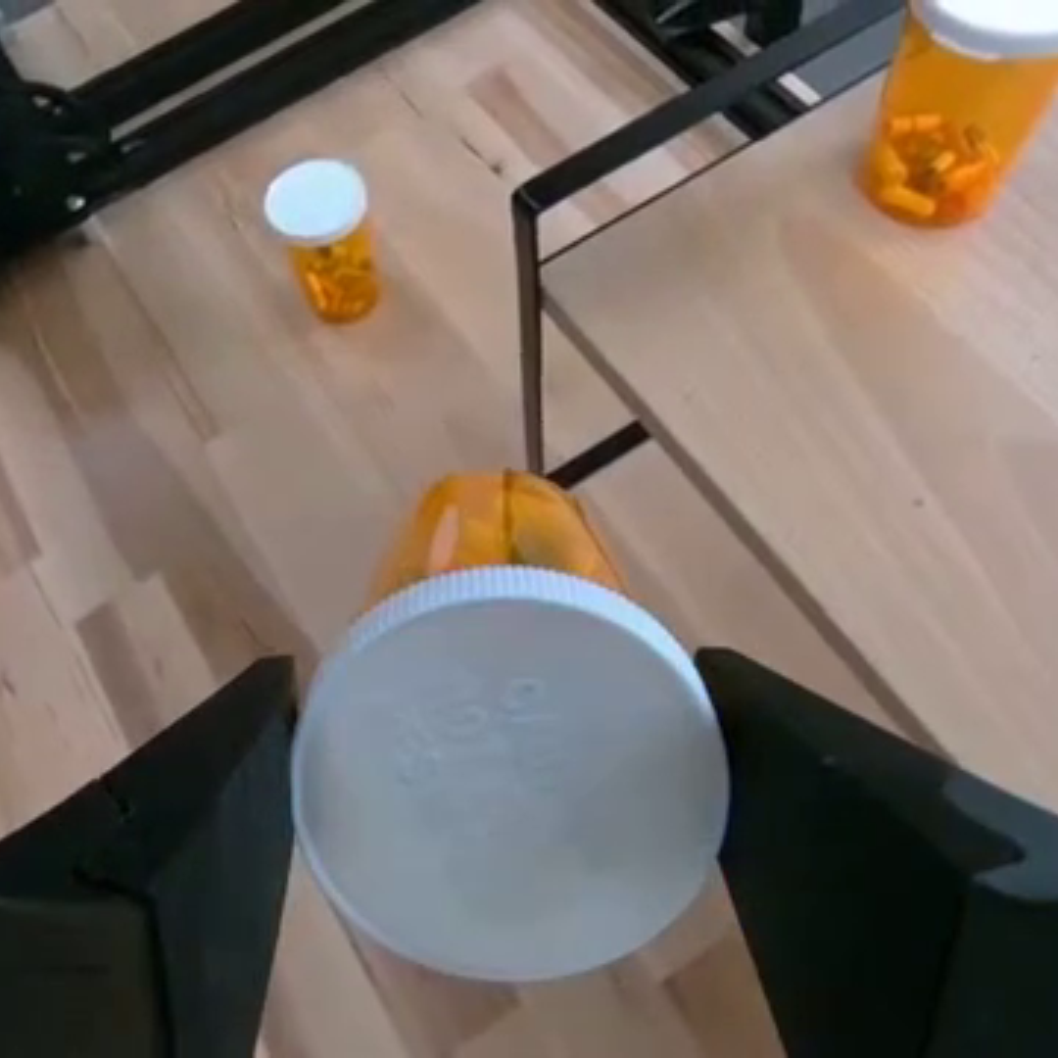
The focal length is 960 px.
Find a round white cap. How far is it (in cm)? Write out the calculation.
Position in the image: (318, 189)
Endpoints: (265, 202), (365, 202)
Size in the image = 365 − 265 = 100 px
True size ≈ 4.4 cm
Depth = focal length × true size ÷ size in the image = 960 × 4.4 ÷ 100 = 42.2 cm
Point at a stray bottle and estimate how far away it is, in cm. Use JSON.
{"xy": [985, 48], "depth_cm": 21.7}
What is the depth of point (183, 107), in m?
0.527
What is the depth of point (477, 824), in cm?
9.5
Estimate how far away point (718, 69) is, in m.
0.489
